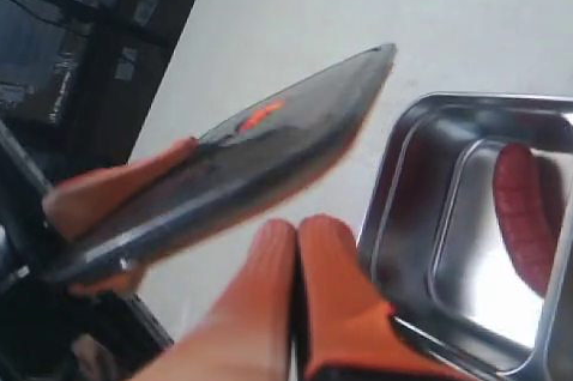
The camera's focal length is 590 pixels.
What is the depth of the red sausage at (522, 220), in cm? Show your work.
True span ≈ 2.6 cm
Edge pixels: (500, 226), (544, 215)
Span in the image = √((544 − 500)² + (226 − 215)²) = 45 px
Depth = focal length × true span / span in the image = 590 × 2.6 / 45 = 34.1 cm
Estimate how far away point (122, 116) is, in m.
1.897
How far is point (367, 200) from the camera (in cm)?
49.5
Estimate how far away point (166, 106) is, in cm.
95.0
